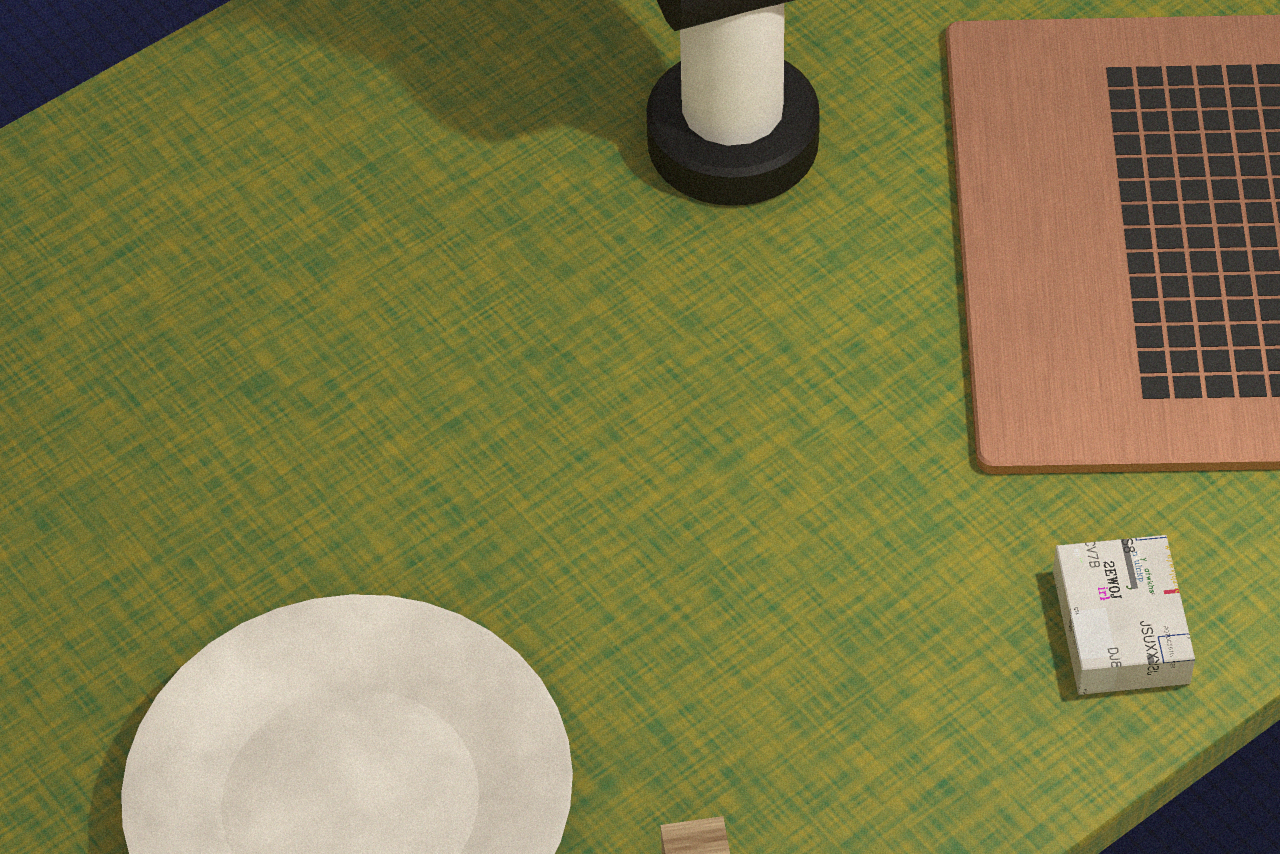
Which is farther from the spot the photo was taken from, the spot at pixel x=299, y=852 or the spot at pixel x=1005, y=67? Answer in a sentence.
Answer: The spot at pixel x=1005, y=67 sits farther back.
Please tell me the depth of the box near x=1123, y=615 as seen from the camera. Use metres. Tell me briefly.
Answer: Somewhere near 1.90 m.
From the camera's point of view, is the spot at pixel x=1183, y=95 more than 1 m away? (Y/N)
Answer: Y.
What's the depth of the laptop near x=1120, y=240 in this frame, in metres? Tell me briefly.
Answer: 2.08 m, roughly.
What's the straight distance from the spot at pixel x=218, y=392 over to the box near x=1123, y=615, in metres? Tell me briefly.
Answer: Roughly 0.56 m.
